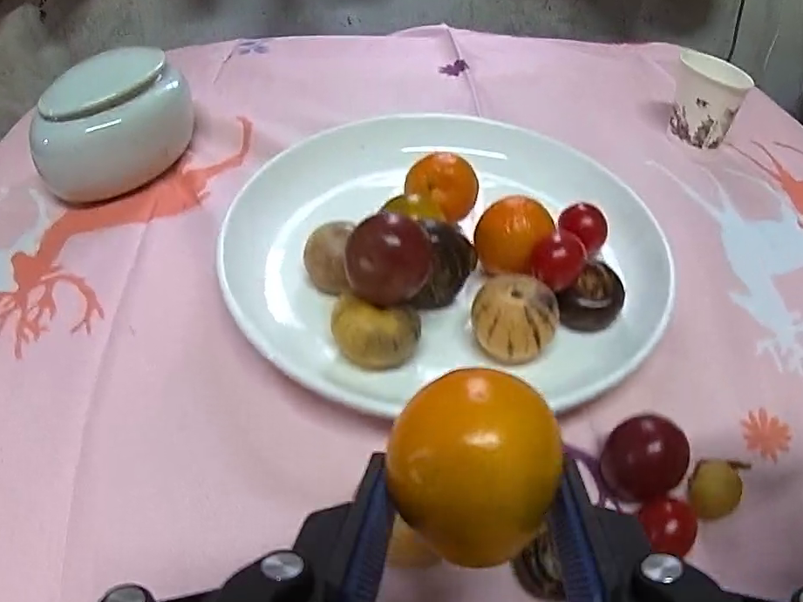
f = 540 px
Prompt: Pick the bigger one in real life: the paper cup or the pale lidded jar.
Response: the pale lidded jar

Prompt: Considering the location of the white plate located at (268,263), what displacement along the camera's left/right, up/down and forward/back would the small yellow fruit located at (715,487) need to reach it?
Response: left 227 millimeters, up 110 millimeters, forward 66 millimeters

Prompt: To put the red tomato located at (668,524) at the white plate located at (268,263), which way in the frame must it move? Answer with up or down.
Response: up

Prompt: is the pale lidded jar down or up from the white plate located at (268,263) in the frame
Response: up

Prompt: Relative to where the paper cup is in the frame, is the red tomato located at (668,524) up or down?
Response: down

Prompt: Taking the orange fruit located at (474,463) as the fixed target, in which direction, right or left, must the small yellow fruit located at (715,487) travel within the frame?
Response: left

Prompt: Which way must the red tomato located at (668,524) move to reach the pale lidded jar, left or right?
Response: left

